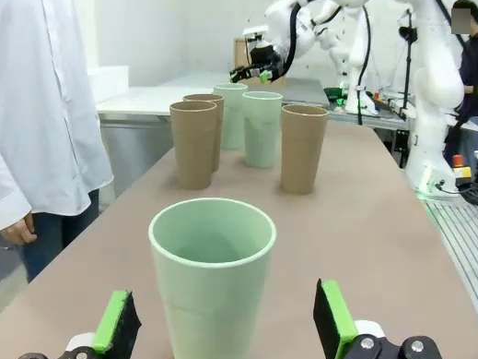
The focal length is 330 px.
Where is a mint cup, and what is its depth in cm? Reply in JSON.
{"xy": [212, 243], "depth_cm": 27.6}
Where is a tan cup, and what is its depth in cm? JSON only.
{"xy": [304, 123], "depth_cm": 54.4}
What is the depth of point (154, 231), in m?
0.229
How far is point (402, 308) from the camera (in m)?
0.339
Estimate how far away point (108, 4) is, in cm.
194.5
